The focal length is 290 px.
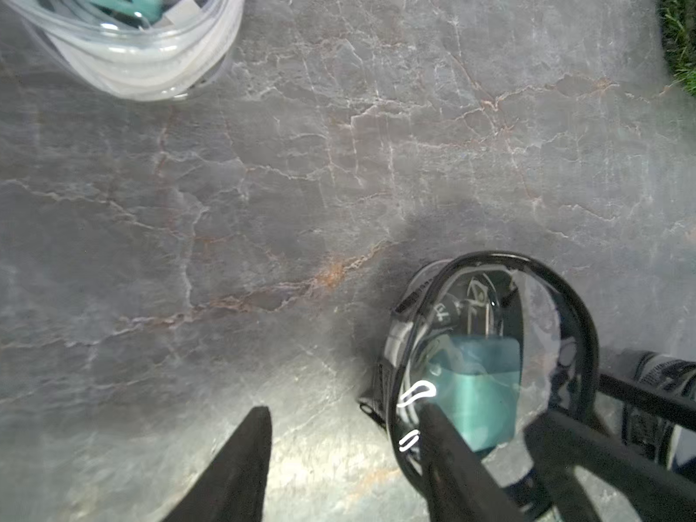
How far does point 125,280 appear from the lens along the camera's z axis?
11.0 centimetres

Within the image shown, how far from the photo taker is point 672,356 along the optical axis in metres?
0.28

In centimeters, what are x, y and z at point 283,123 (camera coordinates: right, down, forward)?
(-3.0, -6.0, 13.6)

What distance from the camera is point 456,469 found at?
0.07m

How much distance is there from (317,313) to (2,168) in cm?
12.5

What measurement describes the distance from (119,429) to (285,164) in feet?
0.39

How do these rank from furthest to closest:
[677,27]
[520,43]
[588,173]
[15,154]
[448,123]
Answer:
1. [677,27]
2. [588,173]
3. [520,43]
4. [448,123]
5. [15,154]

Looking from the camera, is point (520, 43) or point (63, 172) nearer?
point (63, 172)

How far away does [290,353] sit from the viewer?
13.5 centimetres

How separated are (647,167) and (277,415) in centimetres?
35.7

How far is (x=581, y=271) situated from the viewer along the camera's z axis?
0.23m

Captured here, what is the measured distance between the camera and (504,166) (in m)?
0.20

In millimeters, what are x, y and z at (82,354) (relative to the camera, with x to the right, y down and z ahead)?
(-97, 32, 104)

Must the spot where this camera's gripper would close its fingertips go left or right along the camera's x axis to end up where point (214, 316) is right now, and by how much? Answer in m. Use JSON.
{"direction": "left", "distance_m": 0.054}

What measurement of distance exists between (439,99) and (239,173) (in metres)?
0.12

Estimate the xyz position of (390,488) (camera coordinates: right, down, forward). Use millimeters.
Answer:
(22, 112, 156)

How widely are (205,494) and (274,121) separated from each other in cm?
12.9

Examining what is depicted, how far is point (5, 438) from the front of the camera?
0.10 m

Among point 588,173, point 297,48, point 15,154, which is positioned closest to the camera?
point 15,154

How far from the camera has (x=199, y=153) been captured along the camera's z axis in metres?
0.12

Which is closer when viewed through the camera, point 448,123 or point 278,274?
point 278,274

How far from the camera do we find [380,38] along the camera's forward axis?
0.520 ft

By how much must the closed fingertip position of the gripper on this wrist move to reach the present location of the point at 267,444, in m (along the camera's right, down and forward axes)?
(-0.024, 0.009, 0.004)

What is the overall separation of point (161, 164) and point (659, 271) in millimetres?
391

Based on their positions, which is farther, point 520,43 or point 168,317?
point 520,43

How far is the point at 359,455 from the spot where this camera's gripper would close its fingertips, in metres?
0.07

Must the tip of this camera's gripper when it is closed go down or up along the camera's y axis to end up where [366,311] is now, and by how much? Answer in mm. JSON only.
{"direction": "up", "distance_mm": 25}
